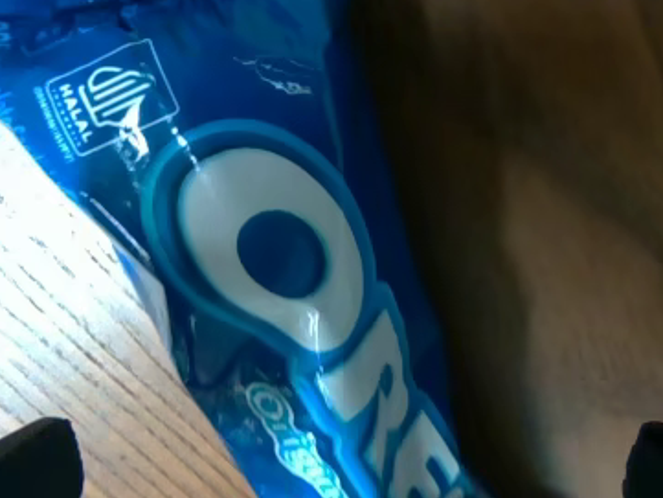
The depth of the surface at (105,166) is 2.9 inches.
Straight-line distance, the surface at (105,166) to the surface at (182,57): 0.6 inches.
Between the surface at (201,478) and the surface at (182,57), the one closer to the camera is the surface at (182,57).
